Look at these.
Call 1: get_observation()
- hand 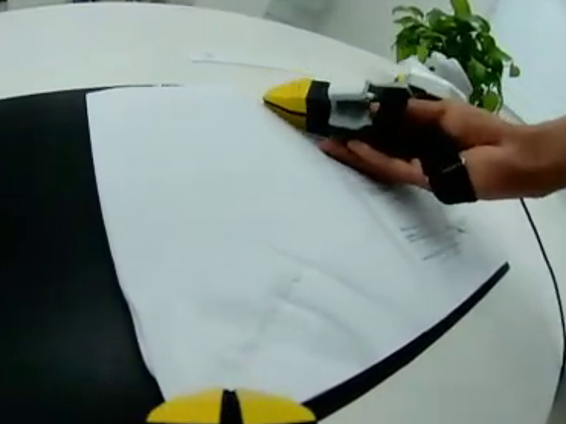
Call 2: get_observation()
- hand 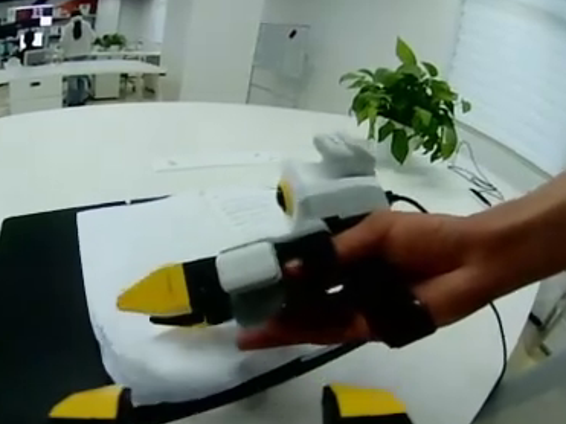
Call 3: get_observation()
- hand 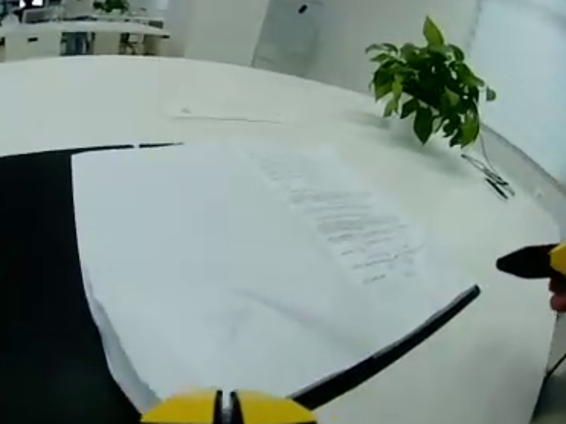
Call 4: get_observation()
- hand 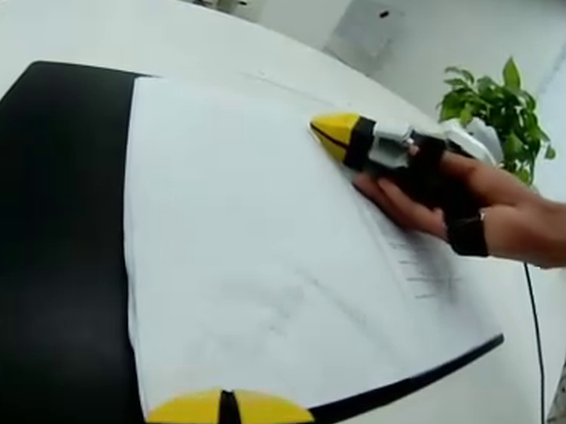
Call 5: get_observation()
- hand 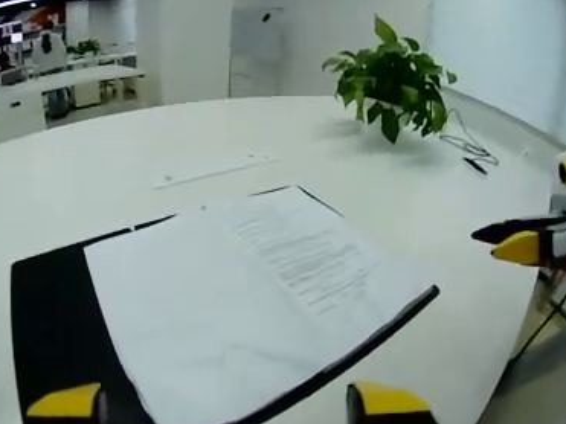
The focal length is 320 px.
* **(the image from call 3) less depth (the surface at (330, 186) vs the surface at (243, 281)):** The surface at (243, 281).
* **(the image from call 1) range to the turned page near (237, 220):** 187 mm.
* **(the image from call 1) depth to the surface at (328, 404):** 128 mm.
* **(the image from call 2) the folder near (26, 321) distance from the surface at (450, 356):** 441 mm.
